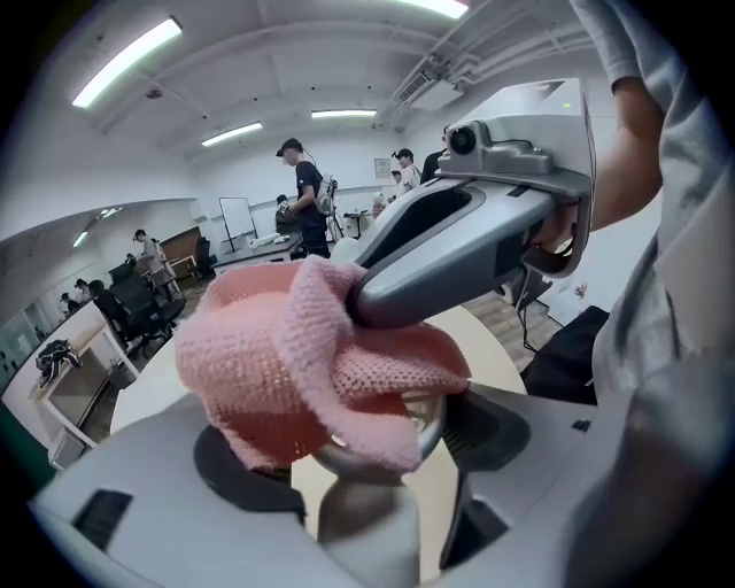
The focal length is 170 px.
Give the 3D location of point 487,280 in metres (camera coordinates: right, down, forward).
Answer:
(0.063, -0.009, 0.079)

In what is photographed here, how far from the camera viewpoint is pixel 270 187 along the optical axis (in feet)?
11.890

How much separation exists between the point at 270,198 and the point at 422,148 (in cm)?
393.3

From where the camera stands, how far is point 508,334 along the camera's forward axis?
1439 mm

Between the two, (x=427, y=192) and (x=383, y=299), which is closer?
(x=383, y=299)

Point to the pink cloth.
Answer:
(288, 356)

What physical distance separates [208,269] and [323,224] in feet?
13.459

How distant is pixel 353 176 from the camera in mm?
4000

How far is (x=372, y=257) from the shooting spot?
0.102 metres

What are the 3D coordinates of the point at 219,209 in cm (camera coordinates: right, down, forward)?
(-383.1, -230.2, 345.0)

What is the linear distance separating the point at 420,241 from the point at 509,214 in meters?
0.049

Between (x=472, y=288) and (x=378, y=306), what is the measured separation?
0.050 meters

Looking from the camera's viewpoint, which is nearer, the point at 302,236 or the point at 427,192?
the point at 427,192

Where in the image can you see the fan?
[350,517]

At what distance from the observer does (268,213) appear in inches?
155.14

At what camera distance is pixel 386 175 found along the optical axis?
4.175m

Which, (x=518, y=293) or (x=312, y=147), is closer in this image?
(x=518, y=293)

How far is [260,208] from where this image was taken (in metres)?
3.827

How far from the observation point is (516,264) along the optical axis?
0.078 m
